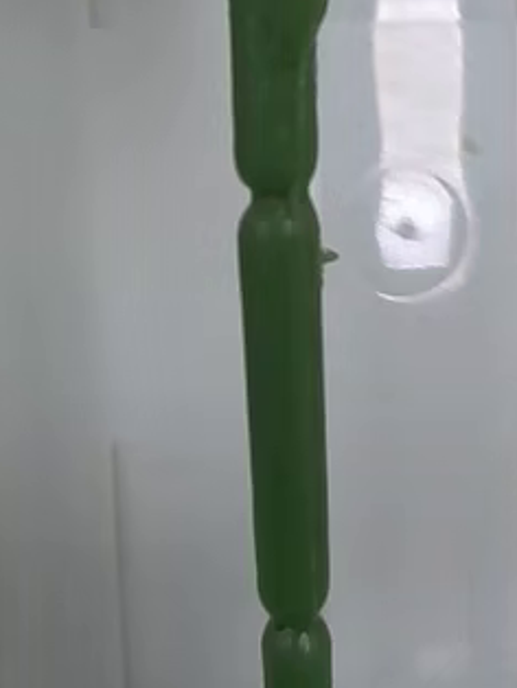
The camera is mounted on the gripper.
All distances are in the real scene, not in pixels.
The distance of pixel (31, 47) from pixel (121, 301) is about 7 cm.
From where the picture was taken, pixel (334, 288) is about 22 cm away.
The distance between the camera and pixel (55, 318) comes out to 22 cm.
